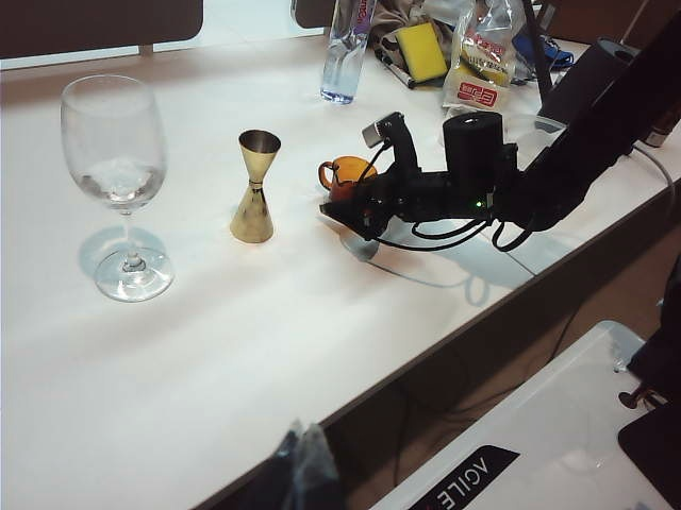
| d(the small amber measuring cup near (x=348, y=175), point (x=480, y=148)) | 7 inches |
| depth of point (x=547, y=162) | 18 inches |
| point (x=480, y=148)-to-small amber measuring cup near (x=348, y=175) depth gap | 5 inches |
